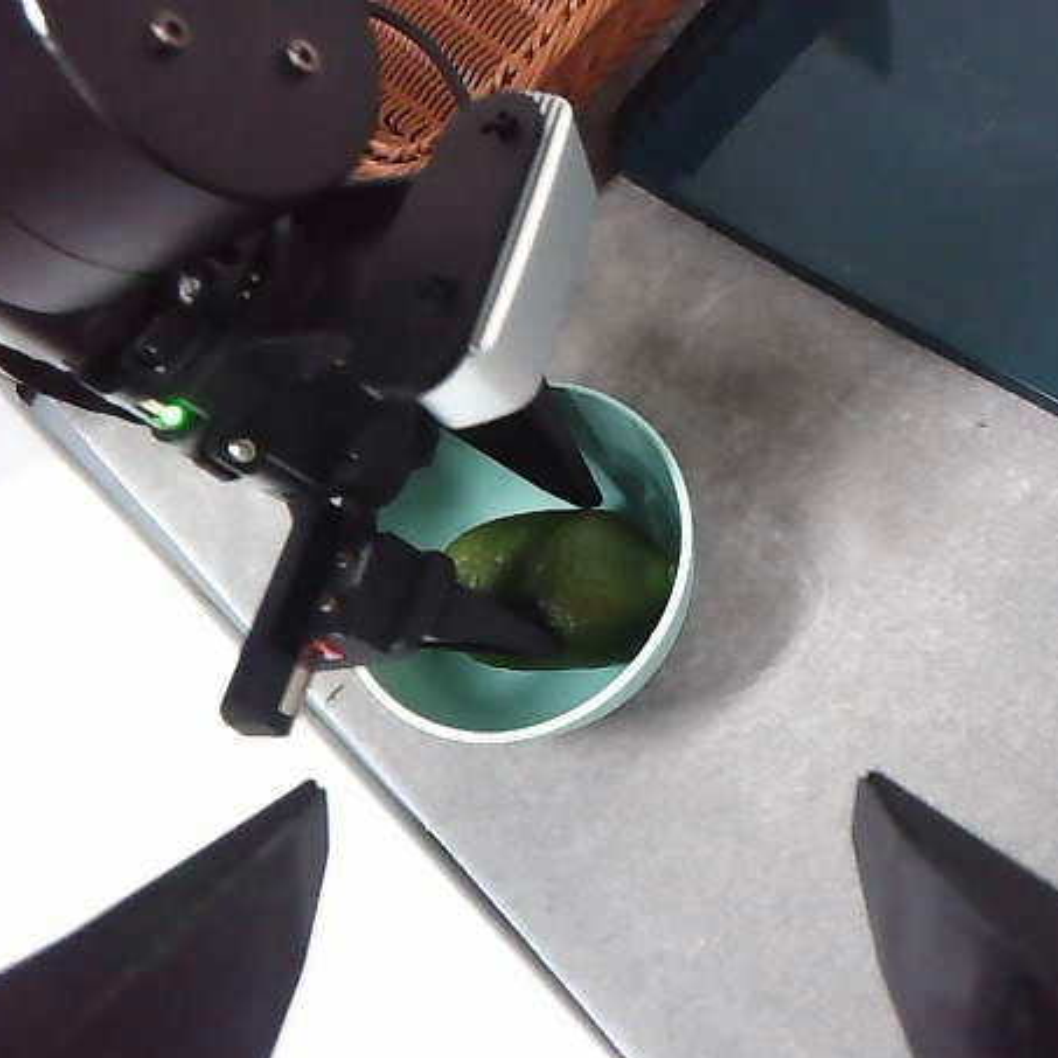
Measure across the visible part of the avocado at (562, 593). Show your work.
True span ≈ 5.0 cm
Edge pixels: (559, 509), (566, 666)
Span in the image = sqrt((566 - 559)^2 + (666 - 509)^2) = 157 px
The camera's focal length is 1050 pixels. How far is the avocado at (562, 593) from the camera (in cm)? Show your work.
Distance = focal length * true span / span in the image = 1050 * 5.0 / 157 = 33.4 cm
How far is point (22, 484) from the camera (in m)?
0.490
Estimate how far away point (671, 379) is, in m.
0.397
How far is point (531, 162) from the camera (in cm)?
21.4
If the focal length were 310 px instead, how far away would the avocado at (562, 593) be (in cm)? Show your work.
Distance = focal length * true span / span in the image = 310 * 5.0 / 157 = 9.9 cm
